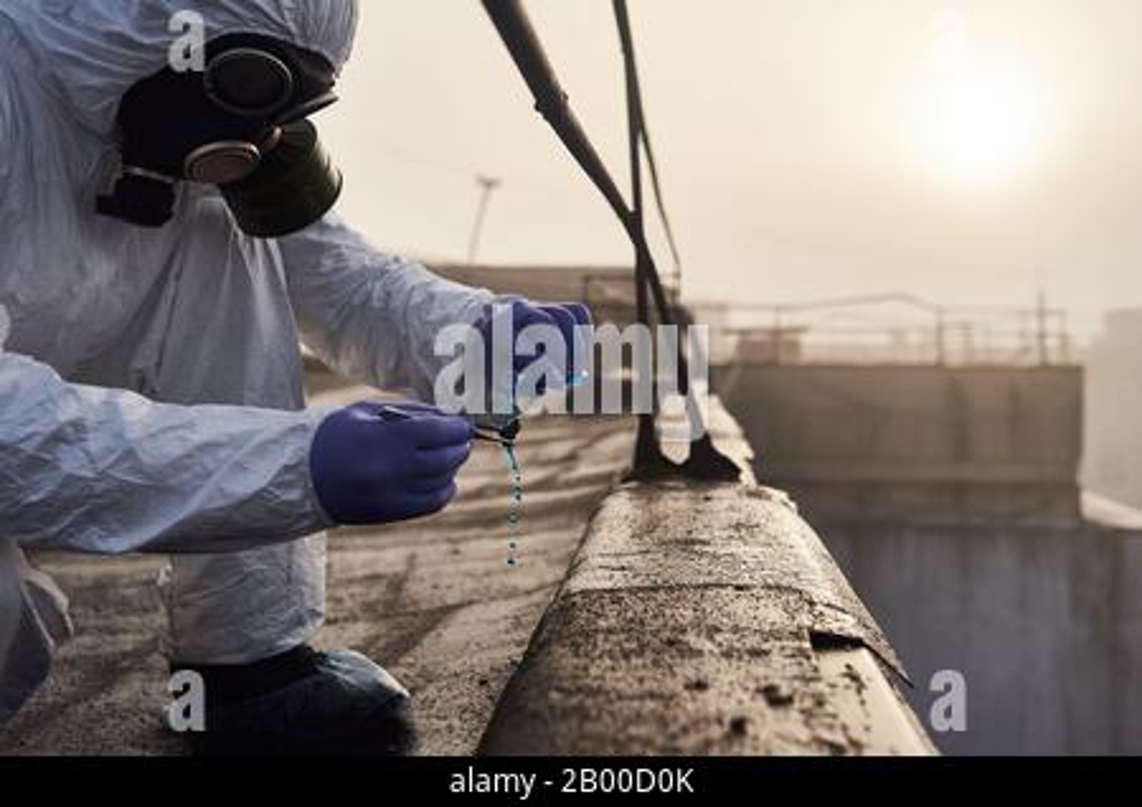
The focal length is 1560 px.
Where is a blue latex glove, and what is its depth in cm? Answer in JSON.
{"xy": [387, 463], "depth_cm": 110.6}
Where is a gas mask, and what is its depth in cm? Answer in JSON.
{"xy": [229, 138], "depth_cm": 132.0}
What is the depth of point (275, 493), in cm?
111.0
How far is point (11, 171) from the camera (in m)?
1.245
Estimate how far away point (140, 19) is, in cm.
126.0
